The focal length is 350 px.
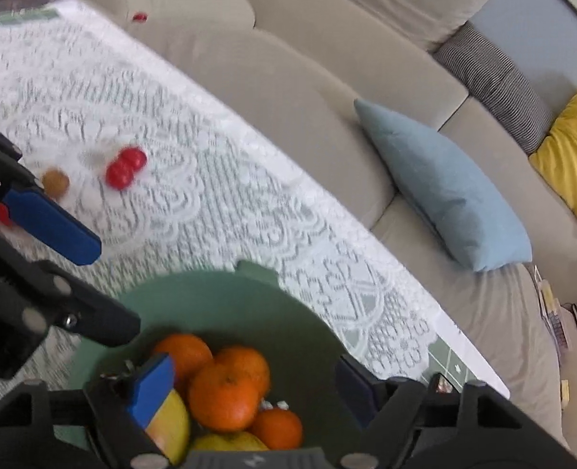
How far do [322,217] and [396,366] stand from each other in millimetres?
221

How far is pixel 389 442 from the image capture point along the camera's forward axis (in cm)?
6.1

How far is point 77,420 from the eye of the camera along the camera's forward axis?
2.69 inches

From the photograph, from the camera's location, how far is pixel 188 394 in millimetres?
203

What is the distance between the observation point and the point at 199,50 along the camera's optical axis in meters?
0.682

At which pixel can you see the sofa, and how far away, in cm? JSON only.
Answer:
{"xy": [308, 98], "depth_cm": 75.8}

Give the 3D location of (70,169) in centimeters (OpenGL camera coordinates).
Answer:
(-22.1, 7.3, -31.5)

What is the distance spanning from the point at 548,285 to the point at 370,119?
784mm

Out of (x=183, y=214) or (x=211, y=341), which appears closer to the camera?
(x=211, y=341)

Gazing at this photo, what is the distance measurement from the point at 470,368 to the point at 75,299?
548 millimetres

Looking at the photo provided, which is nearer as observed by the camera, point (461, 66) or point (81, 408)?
point (81, 408)

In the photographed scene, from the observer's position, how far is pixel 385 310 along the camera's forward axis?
17.30 inches

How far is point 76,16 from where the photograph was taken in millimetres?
555

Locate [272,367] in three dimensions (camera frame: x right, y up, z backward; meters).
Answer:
(-0.011, -0.102, -0.264)

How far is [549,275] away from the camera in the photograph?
1048 millimetres

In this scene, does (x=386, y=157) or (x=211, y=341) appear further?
(x=386, y=157)

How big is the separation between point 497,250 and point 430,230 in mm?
143

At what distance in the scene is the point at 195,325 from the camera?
25.0cm
